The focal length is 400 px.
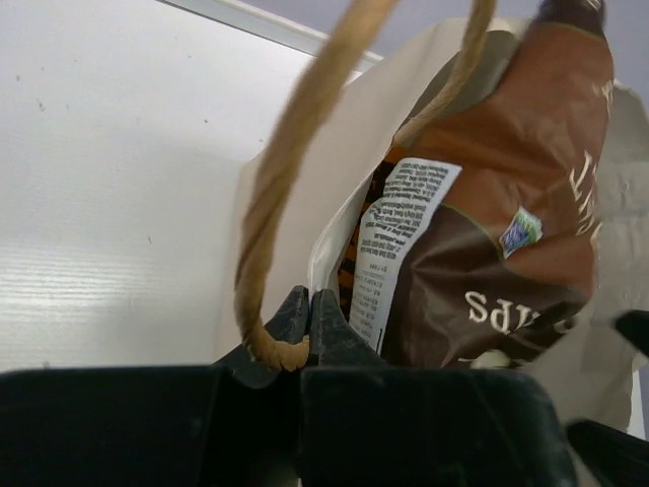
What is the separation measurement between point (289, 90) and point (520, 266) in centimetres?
37.3

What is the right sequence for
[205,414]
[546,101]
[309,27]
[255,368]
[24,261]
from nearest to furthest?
[205,414] → [255,368] → [546,101] → [24,261] → [309,27]

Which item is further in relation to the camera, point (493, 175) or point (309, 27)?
point (309, 27)

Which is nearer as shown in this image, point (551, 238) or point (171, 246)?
point (551, 238)

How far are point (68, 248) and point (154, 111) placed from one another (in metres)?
0.149

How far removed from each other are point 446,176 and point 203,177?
0.301 metres

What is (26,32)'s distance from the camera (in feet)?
1.110

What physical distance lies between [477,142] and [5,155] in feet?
1.189

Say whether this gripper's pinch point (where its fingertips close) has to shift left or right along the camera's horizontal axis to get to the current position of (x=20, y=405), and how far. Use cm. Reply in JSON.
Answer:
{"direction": "left", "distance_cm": 1.9}

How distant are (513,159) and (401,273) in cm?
6.0

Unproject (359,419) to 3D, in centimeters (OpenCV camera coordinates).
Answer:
(0.2, 1.3, 3.1)

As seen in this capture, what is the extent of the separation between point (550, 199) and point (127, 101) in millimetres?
368

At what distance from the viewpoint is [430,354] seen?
0.137 meters

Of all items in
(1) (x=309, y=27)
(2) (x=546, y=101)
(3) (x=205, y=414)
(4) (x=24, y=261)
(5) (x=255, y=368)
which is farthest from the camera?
(1) (x=309, y=27)

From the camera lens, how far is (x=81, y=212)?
33.8 cm

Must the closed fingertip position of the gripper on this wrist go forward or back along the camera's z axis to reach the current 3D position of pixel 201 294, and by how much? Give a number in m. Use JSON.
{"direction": "forward", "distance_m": 0.225}

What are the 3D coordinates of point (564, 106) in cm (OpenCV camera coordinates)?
(8.8, -5.3, 14.5)

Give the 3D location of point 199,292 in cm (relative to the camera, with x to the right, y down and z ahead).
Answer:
(-12.1, 4.1, 37.4)

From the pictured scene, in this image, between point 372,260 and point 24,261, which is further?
point 24,261

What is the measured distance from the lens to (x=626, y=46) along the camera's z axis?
47.8 centimetres

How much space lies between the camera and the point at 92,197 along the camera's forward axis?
34.4 cm

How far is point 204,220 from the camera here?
15.18 inches

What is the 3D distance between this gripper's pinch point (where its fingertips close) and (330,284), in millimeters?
8

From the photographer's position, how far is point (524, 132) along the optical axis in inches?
5.59

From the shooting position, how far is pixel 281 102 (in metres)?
0.443

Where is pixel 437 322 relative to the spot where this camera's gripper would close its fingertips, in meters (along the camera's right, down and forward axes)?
(0.044, 0.009, -0.012)

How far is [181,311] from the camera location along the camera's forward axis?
1.194ft
